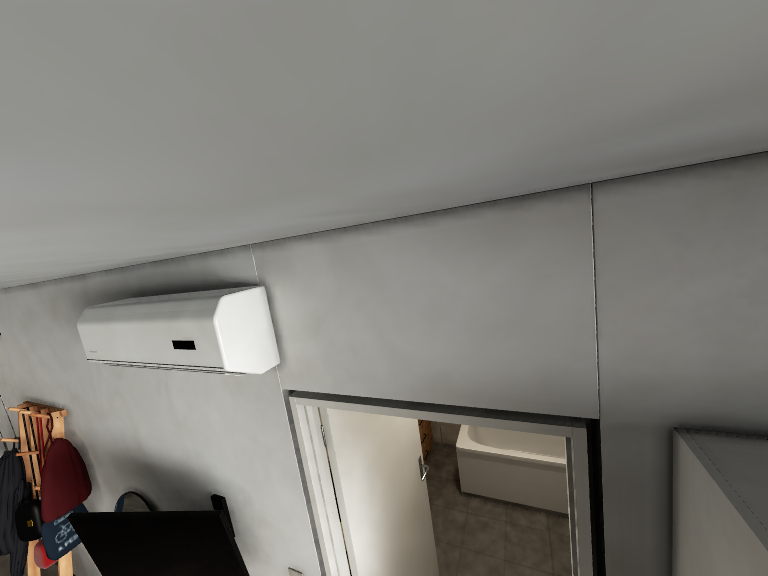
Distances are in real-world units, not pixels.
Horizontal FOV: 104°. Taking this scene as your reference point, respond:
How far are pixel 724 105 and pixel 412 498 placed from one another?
87.13 inches

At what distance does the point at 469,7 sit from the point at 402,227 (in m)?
0.727

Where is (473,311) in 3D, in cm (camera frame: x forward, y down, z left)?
(76.8, 6.0, -23.0)

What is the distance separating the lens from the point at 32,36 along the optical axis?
0.219 feet

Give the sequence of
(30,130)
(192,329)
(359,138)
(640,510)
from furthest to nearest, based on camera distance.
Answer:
(192,329)
(640,510)
(359,138)
(30,130)

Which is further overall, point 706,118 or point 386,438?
point 386,438

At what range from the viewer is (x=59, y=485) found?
185.7 centimetres

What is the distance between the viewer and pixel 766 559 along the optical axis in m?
0.406

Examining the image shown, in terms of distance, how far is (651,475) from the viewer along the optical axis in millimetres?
682

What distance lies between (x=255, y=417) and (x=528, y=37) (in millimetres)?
1381

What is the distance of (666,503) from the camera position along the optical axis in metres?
0.681

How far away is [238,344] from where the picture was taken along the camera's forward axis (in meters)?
0.923

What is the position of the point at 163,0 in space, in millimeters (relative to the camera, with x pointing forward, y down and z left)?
(63, -60, 46)

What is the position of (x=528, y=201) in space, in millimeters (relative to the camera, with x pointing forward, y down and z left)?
(670, -194, -324)

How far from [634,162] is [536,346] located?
1.454ft

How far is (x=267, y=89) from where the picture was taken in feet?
0.334

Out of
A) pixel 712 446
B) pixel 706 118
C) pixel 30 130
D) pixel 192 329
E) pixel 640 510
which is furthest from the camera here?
pixel 192 329

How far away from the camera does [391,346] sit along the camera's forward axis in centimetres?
88.6

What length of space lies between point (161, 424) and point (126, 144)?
187.3 cm

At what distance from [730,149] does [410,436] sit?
1901mm

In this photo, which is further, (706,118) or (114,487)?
(114,487)

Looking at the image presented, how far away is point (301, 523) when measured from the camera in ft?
4.010

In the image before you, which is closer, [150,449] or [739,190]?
[739,190]
